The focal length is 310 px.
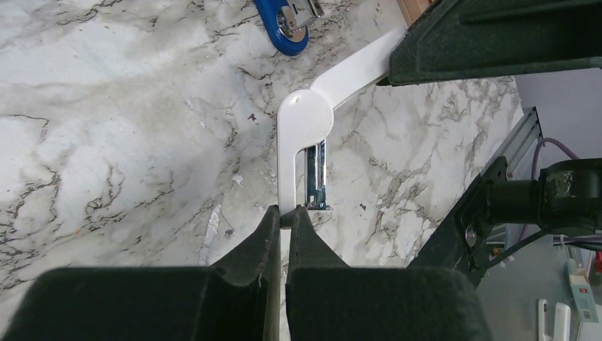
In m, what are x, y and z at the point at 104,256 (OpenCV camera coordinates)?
(-0.107, 0.044, 0.163)

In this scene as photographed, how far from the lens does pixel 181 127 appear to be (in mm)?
193

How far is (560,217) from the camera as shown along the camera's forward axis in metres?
0.359

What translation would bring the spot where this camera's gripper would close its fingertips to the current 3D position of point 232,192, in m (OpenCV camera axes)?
(-0.042, -0.006, 0.063)

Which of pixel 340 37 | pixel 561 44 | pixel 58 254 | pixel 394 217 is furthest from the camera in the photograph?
pixel 394 217

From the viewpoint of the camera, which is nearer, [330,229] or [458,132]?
[330,229]

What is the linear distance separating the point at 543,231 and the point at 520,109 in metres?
0.325

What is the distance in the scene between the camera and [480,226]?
0.429 meters

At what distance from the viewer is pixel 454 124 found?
1.393ft

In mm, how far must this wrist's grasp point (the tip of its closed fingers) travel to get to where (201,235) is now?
78

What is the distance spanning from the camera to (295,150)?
0.137 meters

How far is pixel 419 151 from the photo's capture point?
364 mm

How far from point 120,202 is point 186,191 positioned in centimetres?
3.7

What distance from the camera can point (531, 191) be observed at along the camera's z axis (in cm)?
40.3

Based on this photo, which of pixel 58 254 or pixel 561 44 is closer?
pixel 561 44

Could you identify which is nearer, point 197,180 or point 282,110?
point 282,110

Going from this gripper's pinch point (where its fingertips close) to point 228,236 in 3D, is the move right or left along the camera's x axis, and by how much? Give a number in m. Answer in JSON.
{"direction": "left", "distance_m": 0.043}

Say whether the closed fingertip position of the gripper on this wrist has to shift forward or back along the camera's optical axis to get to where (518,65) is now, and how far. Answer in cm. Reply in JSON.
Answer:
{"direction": "back", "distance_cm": 2.7}

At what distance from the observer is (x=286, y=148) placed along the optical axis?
0.136 meters

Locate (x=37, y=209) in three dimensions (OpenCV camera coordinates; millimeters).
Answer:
(-129, 17, 147)

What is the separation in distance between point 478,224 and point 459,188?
5.8 cm

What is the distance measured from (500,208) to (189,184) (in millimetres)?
426

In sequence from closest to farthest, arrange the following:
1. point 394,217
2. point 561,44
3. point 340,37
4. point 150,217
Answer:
point 561,44 < point 150,217 < point 340,37 < point 394,217

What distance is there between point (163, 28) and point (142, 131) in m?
0.067

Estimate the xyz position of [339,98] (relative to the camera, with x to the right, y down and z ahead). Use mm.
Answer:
(16, -34, 138)

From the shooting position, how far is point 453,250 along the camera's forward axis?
0.394 metres

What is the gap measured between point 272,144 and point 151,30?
4.20 inches
